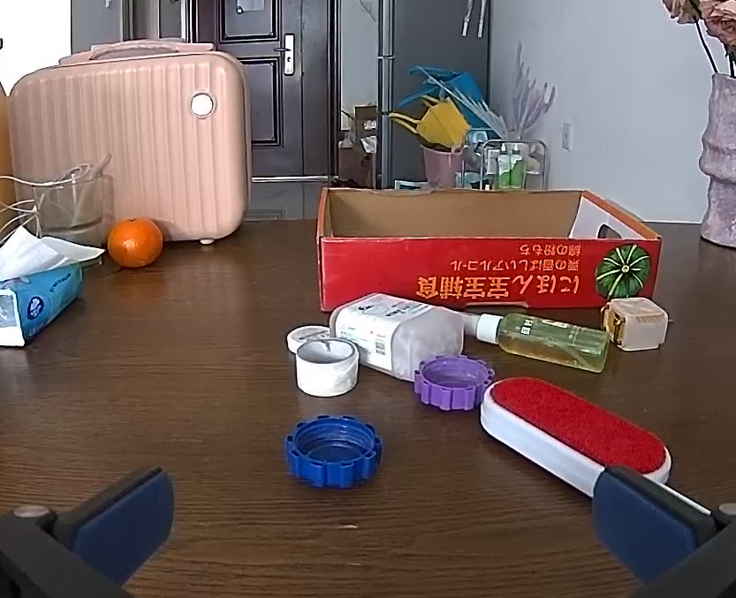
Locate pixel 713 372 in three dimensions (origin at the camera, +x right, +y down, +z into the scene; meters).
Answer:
(0.282, 0.059, 0.487)

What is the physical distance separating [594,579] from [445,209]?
57.2cm

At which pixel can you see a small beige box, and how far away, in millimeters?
(636,326), 519 millimeters

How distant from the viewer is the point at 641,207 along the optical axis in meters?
1.620

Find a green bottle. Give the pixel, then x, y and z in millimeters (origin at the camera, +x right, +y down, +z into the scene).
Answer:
[553, 336], at (143, 29, 496)

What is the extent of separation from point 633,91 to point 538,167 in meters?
0.740

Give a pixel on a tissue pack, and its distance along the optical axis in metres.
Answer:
(8,295), 0.513 metres

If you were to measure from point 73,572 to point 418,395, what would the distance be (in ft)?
1.306

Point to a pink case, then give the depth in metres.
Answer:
(132,152), 0.752 metres

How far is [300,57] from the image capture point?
15.731ft

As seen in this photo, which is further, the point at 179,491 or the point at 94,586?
the point at 179,491

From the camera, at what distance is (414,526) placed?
1.088 feet

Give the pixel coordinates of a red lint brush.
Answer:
[574,435]

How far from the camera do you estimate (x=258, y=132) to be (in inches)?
196.26

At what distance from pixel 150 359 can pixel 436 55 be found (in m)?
3.030

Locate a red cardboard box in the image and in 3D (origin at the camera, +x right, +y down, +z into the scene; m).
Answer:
(489, 261), at (0.109, -0.034, 0.593)

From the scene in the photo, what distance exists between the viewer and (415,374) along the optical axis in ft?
1.549

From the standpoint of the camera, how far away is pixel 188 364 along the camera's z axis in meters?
0.507

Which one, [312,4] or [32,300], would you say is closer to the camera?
[32,300]

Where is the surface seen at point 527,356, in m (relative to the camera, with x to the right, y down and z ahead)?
(0.127, 0.046, 0.517)

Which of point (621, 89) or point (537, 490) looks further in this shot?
point (621, 89)

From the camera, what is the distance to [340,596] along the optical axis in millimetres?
285

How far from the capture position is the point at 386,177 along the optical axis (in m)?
3.488
